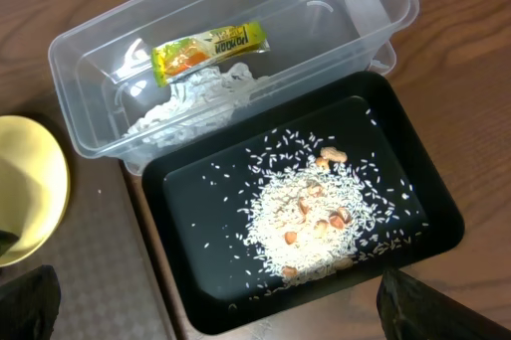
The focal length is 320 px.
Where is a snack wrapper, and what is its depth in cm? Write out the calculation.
Position in the image: (184, 55)
Edge pixels: (154, 68), (262, 30)
Apparent size = sqrt((262 - 154)^2 + (68 - 30)^2) = 114 px
Actual size: about 13.2 cm
Depth = focal length * actual size / apparent size = 320 * 13.2 / 114 = 37.1 cm
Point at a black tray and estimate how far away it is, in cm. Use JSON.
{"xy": [351, 110], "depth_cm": 35.7}
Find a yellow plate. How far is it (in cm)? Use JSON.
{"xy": [3, 173], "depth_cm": 41.7}
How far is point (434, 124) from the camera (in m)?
0.34
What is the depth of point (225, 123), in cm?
35.1
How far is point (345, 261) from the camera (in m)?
0.33
